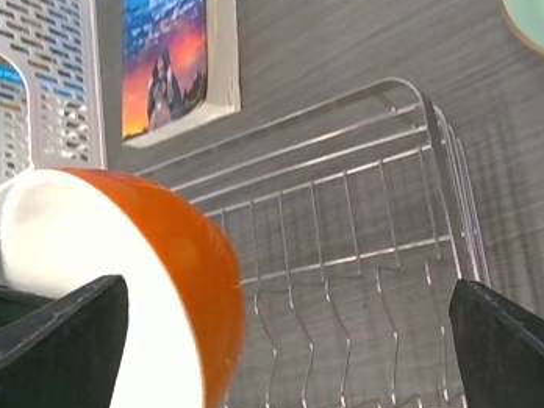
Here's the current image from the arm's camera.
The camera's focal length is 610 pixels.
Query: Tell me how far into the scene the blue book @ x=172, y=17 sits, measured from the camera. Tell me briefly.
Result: About 60.0cm.
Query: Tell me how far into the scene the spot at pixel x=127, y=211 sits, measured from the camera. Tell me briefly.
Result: About 19.6cm.
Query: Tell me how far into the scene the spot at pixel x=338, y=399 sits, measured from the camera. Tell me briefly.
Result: About 45.5cm.
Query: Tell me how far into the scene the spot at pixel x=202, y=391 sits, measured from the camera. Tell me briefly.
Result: About 19.7cm.
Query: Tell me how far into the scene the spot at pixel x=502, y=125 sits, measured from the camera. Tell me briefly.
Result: About 39.8cm.
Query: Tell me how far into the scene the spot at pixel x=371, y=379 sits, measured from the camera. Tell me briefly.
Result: About 43.9cm.
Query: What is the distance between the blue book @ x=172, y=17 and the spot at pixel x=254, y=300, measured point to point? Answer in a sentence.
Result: They're about 28.5cm apart.
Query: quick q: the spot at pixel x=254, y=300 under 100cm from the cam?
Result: Yes
